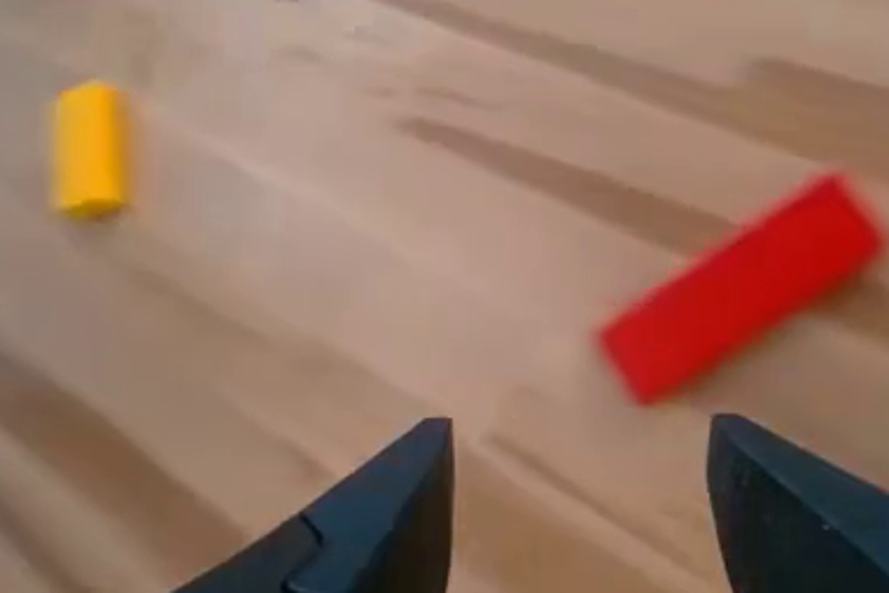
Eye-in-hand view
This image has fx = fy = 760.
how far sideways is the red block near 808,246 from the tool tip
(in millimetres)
76mm to the right, roughly.
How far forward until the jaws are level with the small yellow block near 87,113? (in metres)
The small yellow block near 87,113 is 0.273m ahead.
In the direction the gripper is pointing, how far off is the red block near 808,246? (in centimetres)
12.4cm ahead.
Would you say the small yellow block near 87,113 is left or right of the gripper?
Left.
